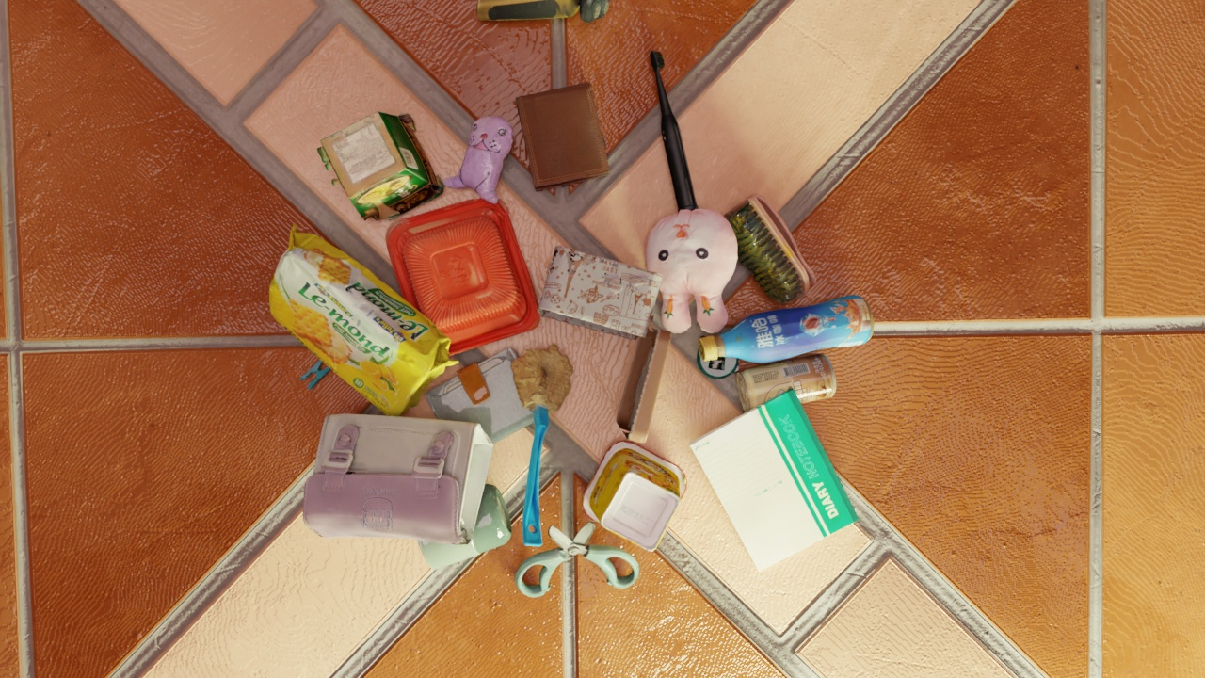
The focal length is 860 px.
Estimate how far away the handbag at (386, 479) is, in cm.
104.4
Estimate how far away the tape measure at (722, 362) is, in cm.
112.2
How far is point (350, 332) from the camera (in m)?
1.020
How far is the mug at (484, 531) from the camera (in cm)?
109.7
